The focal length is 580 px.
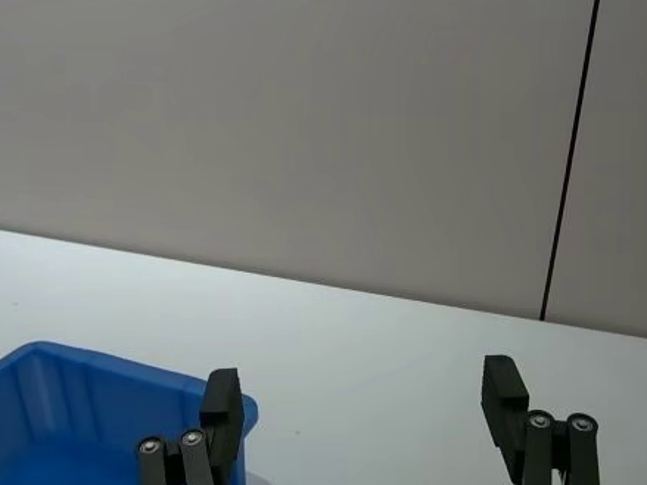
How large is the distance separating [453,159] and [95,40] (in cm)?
39.1

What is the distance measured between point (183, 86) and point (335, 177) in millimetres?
183

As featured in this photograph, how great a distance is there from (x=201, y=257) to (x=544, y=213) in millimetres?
382

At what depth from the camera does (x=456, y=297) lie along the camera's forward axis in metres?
0.598

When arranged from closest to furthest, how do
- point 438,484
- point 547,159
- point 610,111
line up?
point 438,484, point 610,111, point 547,159

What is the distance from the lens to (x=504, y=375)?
15.7 cm

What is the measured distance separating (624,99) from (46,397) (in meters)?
0.501

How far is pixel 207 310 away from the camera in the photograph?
585 millimetres

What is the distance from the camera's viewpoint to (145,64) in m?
0.604

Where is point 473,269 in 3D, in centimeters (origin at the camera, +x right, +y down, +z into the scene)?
(15.1, 2.7, 57.9)

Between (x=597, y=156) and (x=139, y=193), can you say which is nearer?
(x=597, y=156)

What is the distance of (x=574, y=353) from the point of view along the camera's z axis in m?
0.518

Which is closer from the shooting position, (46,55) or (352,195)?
(352,195)

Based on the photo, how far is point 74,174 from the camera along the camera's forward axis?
27.28 inches

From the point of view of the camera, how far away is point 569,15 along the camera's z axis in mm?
458

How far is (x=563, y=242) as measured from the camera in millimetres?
537

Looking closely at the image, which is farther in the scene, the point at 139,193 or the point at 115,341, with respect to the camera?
the point at 139,193

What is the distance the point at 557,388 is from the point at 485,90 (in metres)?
0.263

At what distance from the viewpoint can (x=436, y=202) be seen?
563mm

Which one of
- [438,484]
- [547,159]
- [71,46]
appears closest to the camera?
[438,484]

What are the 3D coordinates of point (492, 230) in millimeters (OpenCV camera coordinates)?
(164, -11, 556)

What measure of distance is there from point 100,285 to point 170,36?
26.9 cm

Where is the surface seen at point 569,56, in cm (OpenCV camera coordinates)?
(20.5, -15.5, 47.0)
